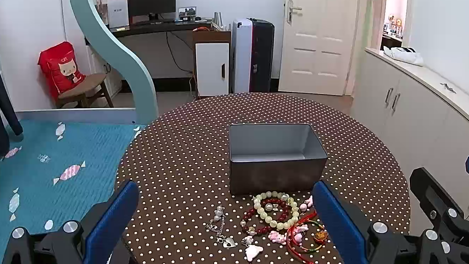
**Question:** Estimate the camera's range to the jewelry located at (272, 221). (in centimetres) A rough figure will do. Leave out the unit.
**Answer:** 26

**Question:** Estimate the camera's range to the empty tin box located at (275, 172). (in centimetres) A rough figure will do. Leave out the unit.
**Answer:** 30

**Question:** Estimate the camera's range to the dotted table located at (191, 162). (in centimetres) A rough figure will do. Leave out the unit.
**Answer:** 38

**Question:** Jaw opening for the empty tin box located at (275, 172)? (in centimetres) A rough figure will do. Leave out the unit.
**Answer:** 11

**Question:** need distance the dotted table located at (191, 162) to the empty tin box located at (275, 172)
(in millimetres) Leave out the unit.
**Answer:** 158

